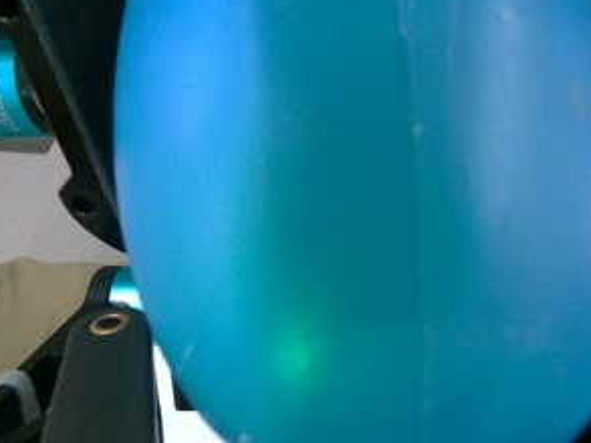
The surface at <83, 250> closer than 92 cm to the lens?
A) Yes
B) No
B
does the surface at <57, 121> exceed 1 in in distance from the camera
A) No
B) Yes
B
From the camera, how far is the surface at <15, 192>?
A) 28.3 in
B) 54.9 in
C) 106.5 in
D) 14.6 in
B
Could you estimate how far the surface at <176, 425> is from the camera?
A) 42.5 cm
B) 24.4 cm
B
